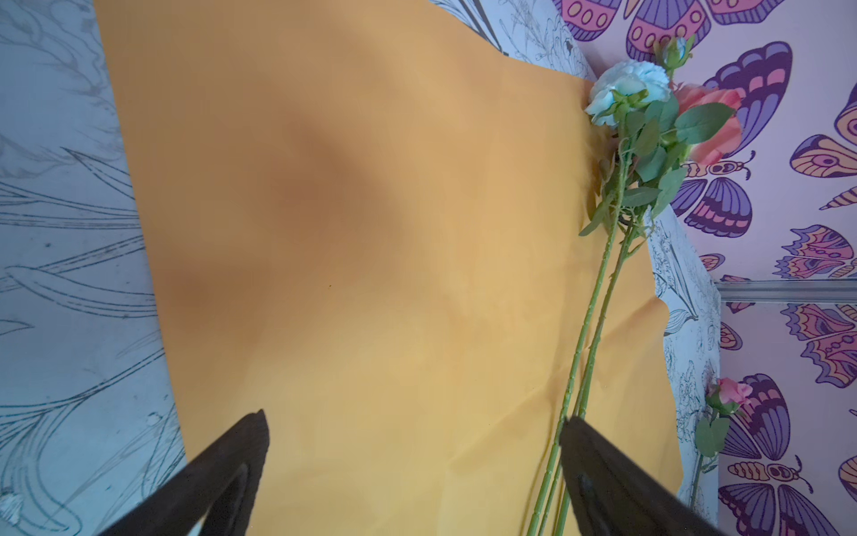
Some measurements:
[request] Say how the jaws should travel, in their own frame, to arrive at the green stem at <626, 161>.
A) 10 inches left, 1 inch down and 11 inches forward
B) 10 inches right, 1 inch up and 11 inches forward
C) 10 inches left, 1 inch up and 11 inches forward
D) 10 inches right, 1 inch down and 11 inches forward
[reply] B
[request] How much higher or lower than the tool line is the orange paper sheet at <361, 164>, as seen by the wrist camera?
A) 2 inches up
B) 2 inches down
[reply] A
[request] Does the orange paper sheet lie left or right of the jaws?
A) right
B) left
[reply] B
[request] How much further along its pointing direction must the tool tip go to reach the level of the orange paper sheet?
A) 5 inches
B) 3 inches
[reply] A
